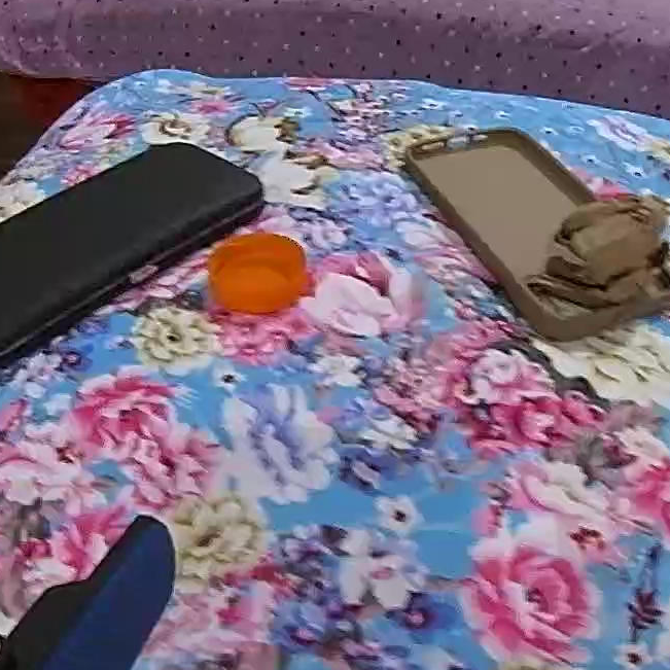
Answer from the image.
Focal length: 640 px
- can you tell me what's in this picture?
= a few small items, including a long black case, an orange cap and a brown phone case with a crumpled brown thing on it, are lying on a blue floral fabric surface.
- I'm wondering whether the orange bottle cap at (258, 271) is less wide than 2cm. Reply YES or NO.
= NO
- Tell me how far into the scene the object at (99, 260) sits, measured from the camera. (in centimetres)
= 23.6
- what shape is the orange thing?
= it's round, like a short cylinder.
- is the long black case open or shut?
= it looks shut.
